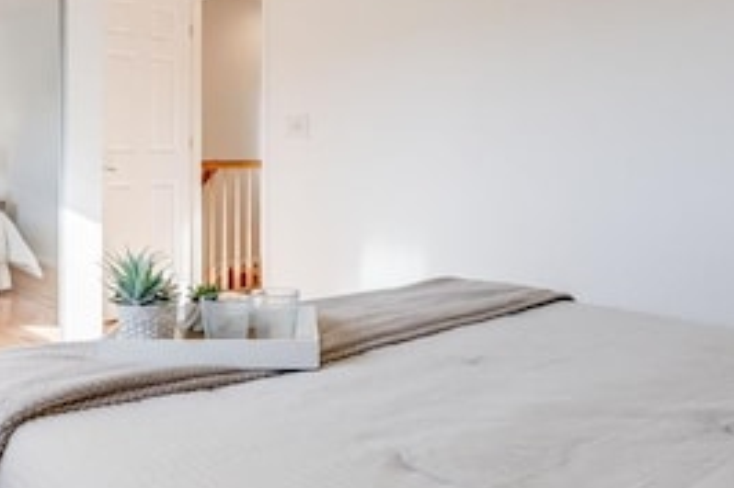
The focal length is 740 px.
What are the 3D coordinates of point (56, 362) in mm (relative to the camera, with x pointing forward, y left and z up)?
(1344, 586, -220)

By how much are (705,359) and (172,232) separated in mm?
3498

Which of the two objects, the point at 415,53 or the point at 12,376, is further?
the point at 415,53

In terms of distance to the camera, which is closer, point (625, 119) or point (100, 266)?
point (625, 119)

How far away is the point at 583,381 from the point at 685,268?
1473mm

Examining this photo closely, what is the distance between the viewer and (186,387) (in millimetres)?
1326

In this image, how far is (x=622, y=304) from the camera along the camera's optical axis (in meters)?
2.99

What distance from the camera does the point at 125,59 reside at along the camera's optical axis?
421cm

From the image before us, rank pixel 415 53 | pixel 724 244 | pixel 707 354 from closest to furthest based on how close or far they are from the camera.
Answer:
pixel 707 354
pixel 724 244
pixel 415 53

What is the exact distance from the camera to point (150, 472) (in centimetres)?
99

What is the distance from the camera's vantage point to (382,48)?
3.61 m

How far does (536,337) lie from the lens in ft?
6.19

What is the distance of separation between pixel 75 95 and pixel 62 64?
168 millimetres

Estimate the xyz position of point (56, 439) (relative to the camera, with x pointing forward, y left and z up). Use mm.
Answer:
(1092, 471, -291)

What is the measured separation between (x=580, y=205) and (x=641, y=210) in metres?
0.23

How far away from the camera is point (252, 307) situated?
1.65 m

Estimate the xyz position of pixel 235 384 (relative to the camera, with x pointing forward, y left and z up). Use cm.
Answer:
(139, 25, -25)

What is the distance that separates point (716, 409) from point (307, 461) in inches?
29.7

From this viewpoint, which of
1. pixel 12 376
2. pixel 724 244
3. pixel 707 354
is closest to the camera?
pixel 12 376

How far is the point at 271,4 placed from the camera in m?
4.07

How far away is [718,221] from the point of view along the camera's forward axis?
2749 mm

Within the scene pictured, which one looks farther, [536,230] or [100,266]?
[100,266]

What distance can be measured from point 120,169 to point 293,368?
3184 mm
